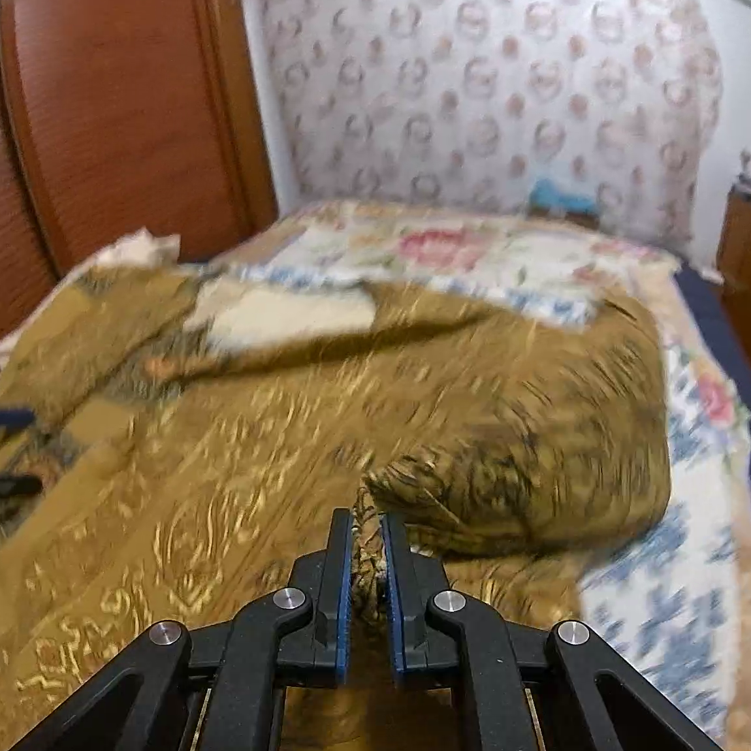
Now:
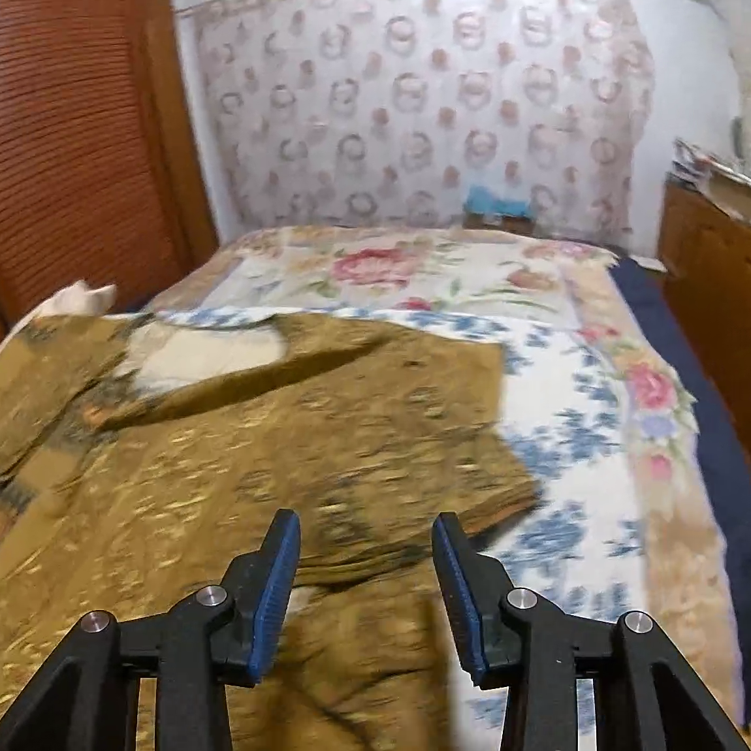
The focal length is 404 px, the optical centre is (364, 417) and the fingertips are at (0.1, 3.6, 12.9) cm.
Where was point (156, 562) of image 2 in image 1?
[229, 535]
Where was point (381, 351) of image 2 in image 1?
[481, 326]
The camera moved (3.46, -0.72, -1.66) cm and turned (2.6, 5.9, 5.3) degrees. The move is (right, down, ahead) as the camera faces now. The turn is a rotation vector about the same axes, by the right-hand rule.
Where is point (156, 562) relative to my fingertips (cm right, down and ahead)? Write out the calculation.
In image 1: (229, 535)
Lens distortion: too large to triangulate
Depth ≈ 18.2 cm
Right of the camera ≈ -11.0 cm
Down from the camera ≈ 7.7 cm
Offset = (right, down, depth) − fingertips = (-11.0, 7.7, 18.2) − (0.1, 3.6, 12.9) = (-11.1, 4.1, 5.3) cm
Between the fingers? no
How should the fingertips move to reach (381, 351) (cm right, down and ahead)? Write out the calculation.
In image 1: (481, 326)
Lens distortion: too large to triangulate
Depth ≈ 29.3 cm
Right of the camera = (x − centre x) × depth / focal length = (381 − 364) × 29.3 / 404 = 1.2 cm
Down from the camera = (y − centre y) × depth / focal length = (351 − 417) × 29.3 / 404 = -4.8 cm
Offset = (right, down, depth) − fingertips = (1.2, -4.8, 29.3) − (0.1, 3.6, 12.9) = (1.1, -8.4, 16.4) cm
Between the fingers? no
